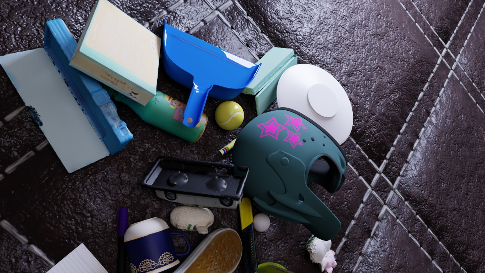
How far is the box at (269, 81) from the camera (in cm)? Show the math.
Edges: (293, 51), (256, 112)
Real size ≈ 18.1 cm
Size in the image = √((293 − 256)² + (112 − 51)²) = 71 px
Focal length ≈ 350 px
Depth = focal length × real size ÷ size in the image = 350 × 18.1 ÷ 71 = 89.2 cm
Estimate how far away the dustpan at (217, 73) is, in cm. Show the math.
Edges: (164, 19), (261, 65)
Real size ≈ 22.7 cm
Size in the image = √((261 − 164)² + (65 − 19)²) = 107 px
Depth = focal length × real size ÷ size in the image = 350 × 22.7 ÷ 107 = 74.3 cm
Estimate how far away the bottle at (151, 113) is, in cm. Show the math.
Edges: (102, 85), (202, 135)
Real size ≈ 22.3 cm
Size in the image = √((202 − 102)² + (135 − 85)²) = 112 px
Depth = focal length × real size ÷ size in the image = 350 × 22.3 ÷ 112 = 69.7 cm
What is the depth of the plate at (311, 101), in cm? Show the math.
Edges: (279, 78), (353, 123)
Real size ≈ 21.2 cm
Size in the image = √((353 − 279)² + (123 − 78)²) = 87 px
Depth = focal length × real size ÷ size in the image = 350 × 21.2 ÷ 87 = 85.3 cm
